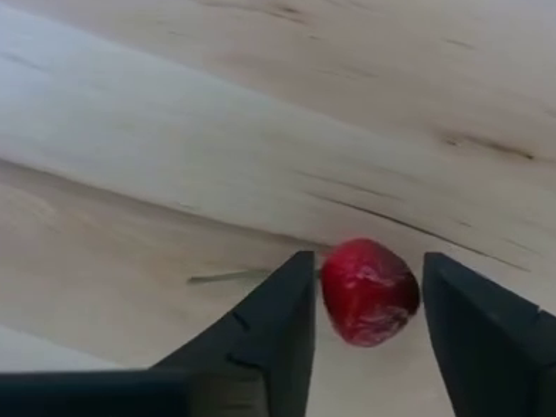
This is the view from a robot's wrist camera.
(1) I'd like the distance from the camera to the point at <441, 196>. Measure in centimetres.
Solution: 10.8
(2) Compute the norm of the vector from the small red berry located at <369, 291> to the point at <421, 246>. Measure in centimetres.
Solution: 2.2
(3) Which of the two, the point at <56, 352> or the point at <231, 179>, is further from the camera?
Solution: point at <56, 352>
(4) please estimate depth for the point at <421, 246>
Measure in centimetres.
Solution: 11.4
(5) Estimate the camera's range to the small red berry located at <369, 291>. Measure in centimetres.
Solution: 10.1
